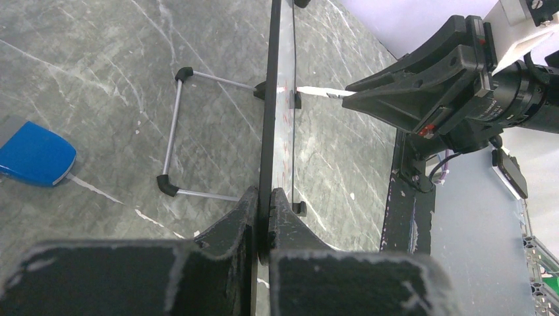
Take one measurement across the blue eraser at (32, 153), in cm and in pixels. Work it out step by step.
Real span ≈ 4.5 cm
Edges: (22, 181), (42, 127)
Span in pixels = √((42 − 22)² + (181 − 127)²) = 58 px
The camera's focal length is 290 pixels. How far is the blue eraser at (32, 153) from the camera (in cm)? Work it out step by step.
Distance = focal length × real span ÷ span in pixels = 290 × 4.5 ÷ 58 = 22.5 cm
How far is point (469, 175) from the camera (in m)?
0.685
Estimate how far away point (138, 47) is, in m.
0.321
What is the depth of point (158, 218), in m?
0.272
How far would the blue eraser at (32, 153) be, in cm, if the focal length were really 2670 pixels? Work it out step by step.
Distance = focal length × real span ÷ span in pixels = 2670 × 4.5 ÷ 58 = 207.2 cm
